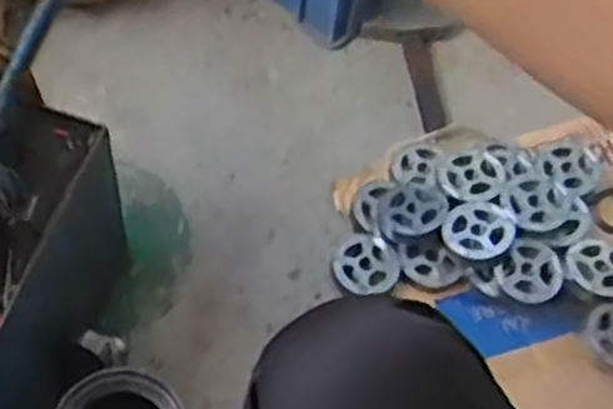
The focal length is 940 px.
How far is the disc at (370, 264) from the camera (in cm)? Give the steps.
Edge pixels: (331, 264), (400, 264)
Physical size ≈ 8.0 cm
Size in pixels = 400 - 331 = 69 px
Distance from the camera = focal length · physical size / size in pixels = 940 · 8.0 / 69 = 109.0 cm
